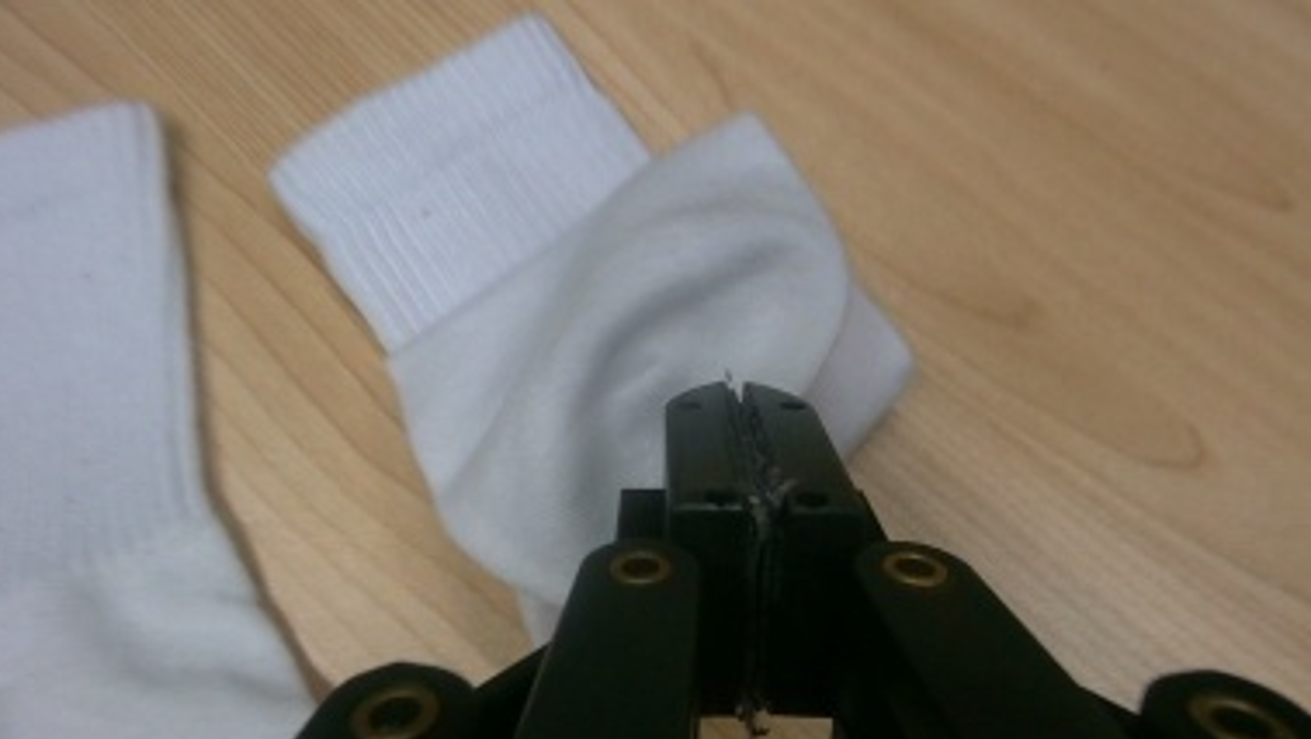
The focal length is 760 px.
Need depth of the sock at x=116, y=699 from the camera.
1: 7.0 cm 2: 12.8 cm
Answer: 2: 12.8 cm
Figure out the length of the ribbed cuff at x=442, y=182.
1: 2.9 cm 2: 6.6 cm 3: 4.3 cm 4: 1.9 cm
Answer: 2: 6.6 cm
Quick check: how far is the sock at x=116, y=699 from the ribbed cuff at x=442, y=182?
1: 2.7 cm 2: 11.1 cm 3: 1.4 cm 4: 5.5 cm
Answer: 2: 11.1 cm
